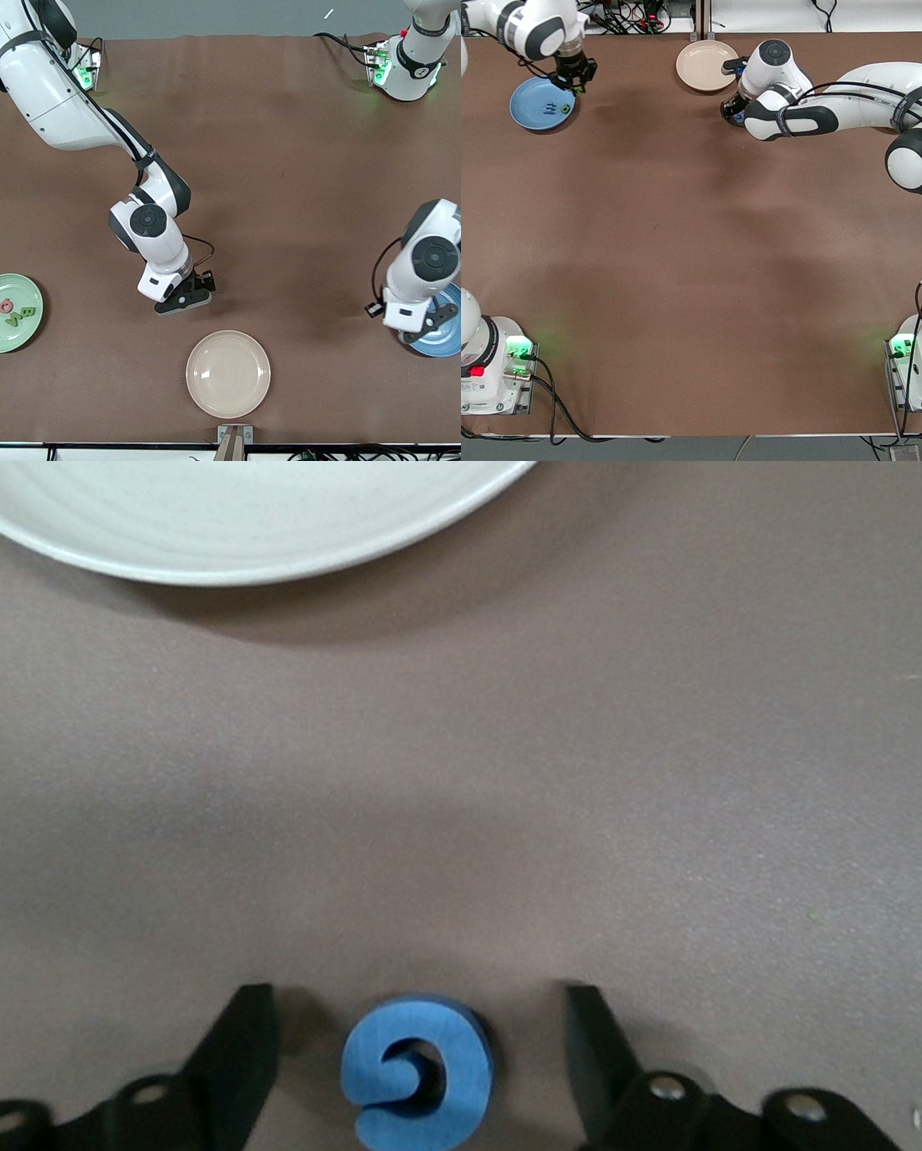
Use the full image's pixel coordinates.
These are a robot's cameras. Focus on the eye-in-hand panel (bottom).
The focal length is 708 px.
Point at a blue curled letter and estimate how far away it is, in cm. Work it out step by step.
Pixel: (415, 1073)
Endpoints: (349, 1099), (490, 1053)
Apparent size = sqrt((490 - 349)^2 + (1099 - 1053)^2) = 148 px
True size ≈ 3.2 cm
Depth = focal length * true size / apparent size = 708 * 3.2 / 148 = 15.3 cm
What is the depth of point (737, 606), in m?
0.165
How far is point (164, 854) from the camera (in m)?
0.166
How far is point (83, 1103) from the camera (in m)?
0.158
